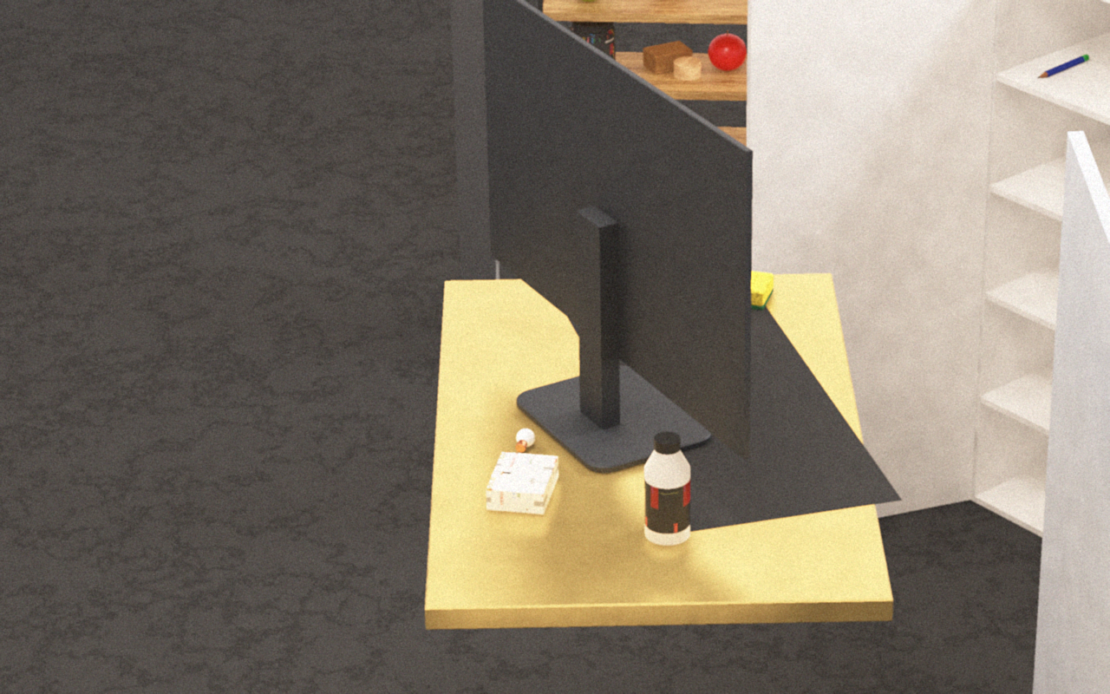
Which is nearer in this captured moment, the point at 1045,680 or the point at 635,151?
the point at 635,151

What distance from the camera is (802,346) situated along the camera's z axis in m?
3.935

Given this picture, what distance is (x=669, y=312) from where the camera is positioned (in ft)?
11.677

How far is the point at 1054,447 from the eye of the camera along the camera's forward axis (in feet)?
13.794

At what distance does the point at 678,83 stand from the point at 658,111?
2264 millimetres

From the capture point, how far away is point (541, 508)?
3573 mm

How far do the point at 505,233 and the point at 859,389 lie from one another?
1070mm

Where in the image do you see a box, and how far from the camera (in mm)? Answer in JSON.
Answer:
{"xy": [522, 483], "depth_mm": 3585}

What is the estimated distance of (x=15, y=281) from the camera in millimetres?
5754

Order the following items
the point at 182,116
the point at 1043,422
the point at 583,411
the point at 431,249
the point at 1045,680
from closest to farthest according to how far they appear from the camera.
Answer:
the point at 583,411
the point at 1045,680
the point at 1043,422
the point at 431,249
the point at 182,116

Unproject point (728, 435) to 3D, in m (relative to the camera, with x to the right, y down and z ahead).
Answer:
(0.197, 0.100, 3.501)

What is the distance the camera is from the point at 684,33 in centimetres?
677.9

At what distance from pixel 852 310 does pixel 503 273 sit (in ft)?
3.767

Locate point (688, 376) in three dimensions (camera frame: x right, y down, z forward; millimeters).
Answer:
(154, 33, 3553)

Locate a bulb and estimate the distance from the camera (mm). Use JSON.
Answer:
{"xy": [525, 439], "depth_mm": 3702}

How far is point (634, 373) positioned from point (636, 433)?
0.153 metres

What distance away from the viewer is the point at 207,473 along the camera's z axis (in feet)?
16.747

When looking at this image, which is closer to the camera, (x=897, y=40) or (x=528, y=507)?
(x=528, y=507)

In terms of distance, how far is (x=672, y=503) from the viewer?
3.485 meters
